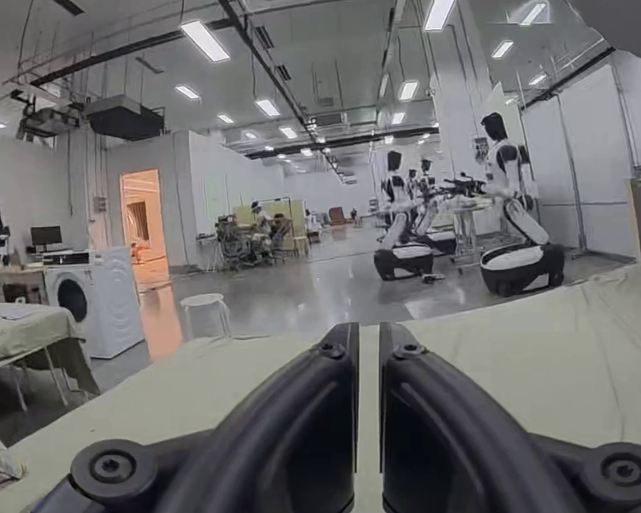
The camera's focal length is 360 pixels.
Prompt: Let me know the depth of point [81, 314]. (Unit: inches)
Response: The distance from the camera to point [81, 314] is 96.2 in.

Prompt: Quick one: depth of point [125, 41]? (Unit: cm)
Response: In camera coordinates, point [125, 41] has a depth of 595.7 cm.

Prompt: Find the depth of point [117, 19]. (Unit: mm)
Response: The range from the camera to point [117, 19] is 5368 mm.

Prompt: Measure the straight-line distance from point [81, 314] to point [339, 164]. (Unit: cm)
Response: As the crow flies, point [81, 314] to point [339, 164] is 719.6 cm.

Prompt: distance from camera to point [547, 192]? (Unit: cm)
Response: The range from the camera to point [547, 192] is 383.1 cm.

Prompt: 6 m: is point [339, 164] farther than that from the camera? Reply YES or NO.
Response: YES.

